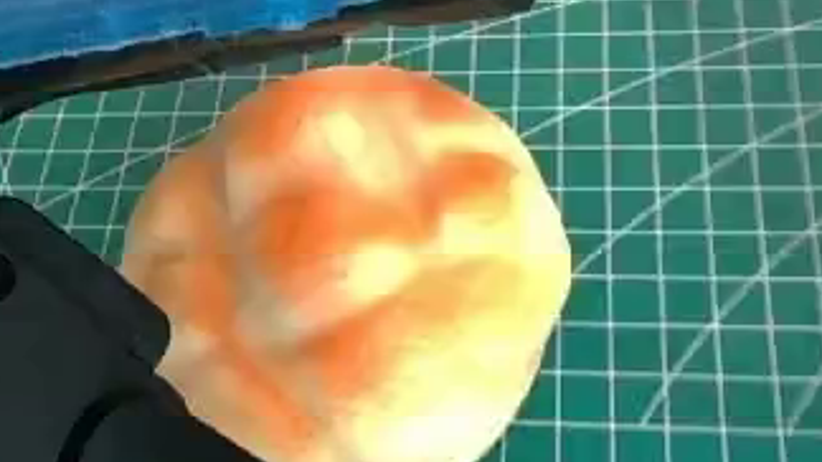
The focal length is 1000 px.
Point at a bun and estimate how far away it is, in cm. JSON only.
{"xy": [351, 277], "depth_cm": 14.8}
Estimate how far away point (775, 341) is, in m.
0.18
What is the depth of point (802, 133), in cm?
20.6
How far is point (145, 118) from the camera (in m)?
0.23
